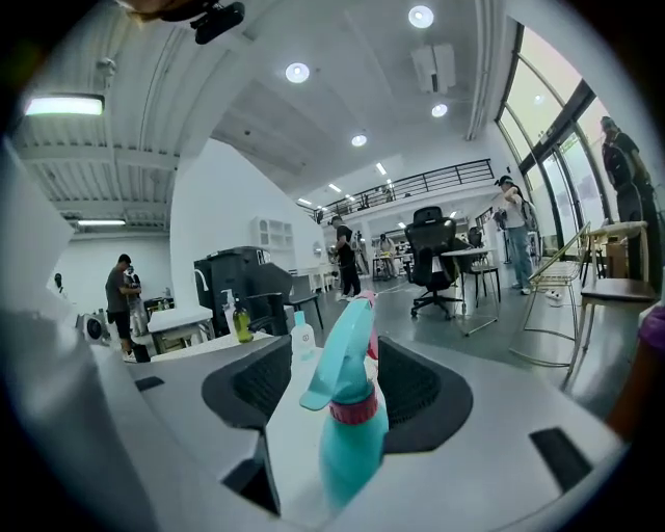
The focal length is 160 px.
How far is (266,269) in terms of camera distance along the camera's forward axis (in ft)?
4.478

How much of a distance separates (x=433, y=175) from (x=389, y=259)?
350.0 centimetres

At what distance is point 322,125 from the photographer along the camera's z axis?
4.311 m

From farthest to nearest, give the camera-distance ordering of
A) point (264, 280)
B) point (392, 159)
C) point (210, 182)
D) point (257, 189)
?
point (392, 159) > point (257, 189) > point (210, 182) > point (264, 280)

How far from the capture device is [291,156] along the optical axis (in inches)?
218.14

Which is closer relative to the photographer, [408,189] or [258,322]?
[258,322]

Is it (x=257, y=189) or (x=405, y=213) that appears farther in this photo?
(x=405, y=213)

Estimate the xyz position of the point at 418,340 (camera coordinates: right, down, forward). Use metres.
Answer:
(0.697, 0.632, 1.116)

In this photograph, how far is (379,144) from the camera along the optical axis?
4960 mm

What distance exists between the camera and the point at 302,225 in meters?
4.103

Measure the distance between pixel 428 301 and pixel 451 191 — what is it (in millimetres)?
4616

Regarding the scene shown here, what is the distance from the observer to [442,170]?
14.246ft

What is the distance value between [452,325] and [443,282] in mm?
424

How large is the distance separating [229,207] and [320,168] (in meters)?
5.200

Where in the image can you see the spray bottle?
(351, 421)

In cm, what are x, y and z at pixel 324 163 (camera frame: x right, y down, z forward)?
(-35.1, -423.5, 601.6)

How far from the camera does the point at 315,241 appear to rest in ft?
14.897

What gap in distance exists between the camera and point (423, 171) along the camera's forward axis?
4.756 m
